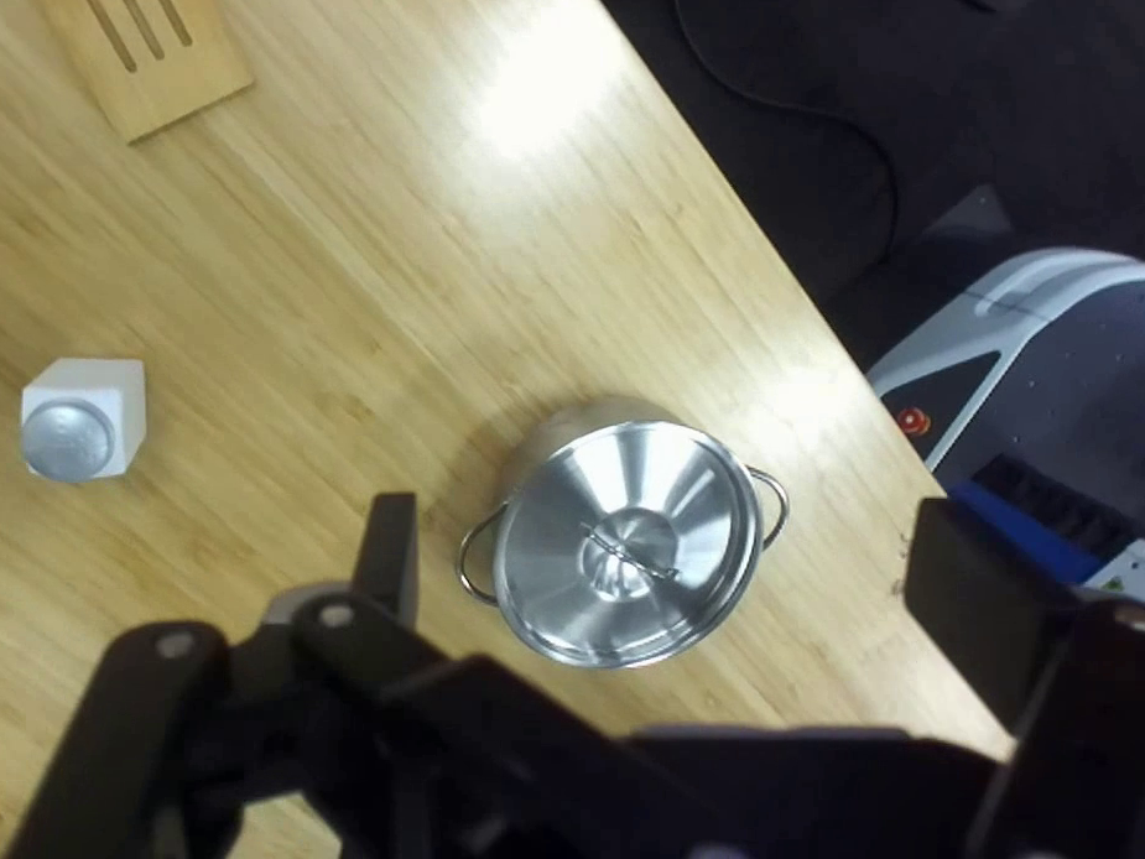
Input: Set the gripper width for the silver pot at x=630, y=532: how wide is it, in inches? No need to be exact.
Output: 5
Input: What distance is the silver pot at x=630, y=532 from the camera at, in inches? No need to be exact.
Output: 15
